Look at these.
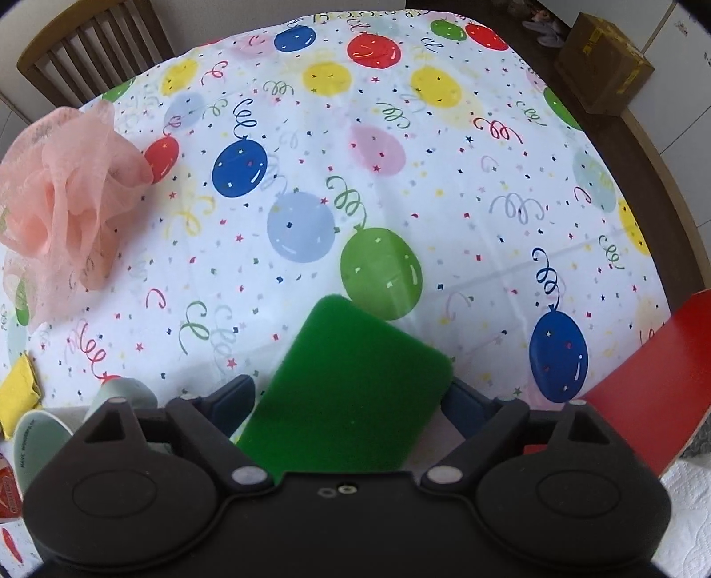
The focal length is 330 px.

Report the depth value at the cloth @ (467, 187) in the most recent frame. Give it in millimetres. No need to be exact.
188 mm
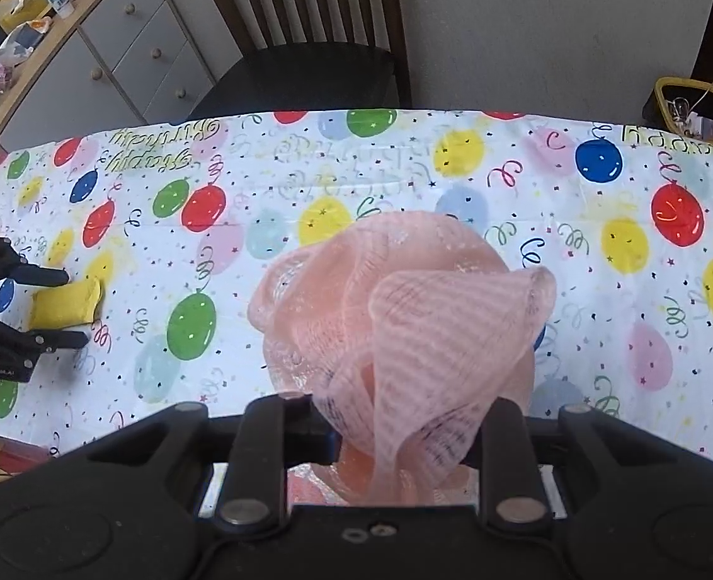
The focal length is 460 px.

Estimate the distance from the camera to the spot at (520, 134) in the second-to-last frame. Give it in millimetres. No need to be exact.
196 mm
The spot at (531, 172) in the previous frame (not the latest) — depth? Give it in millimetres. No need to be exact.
190 mm
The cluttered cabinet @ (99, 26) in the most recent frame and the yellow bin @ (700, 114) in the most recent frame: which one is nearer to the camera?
the cluttered cabinet
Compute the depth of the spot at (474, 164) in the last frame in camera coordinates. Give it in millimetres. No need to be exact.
332 mm
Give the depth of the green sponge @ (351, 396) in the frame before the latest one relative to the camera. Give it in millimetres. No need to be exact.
132 mm
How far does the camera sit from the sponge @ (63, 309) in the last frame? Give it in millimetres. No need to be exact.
363 mm
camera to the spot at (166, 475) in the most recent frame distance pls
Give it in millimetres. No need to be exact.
67 mm
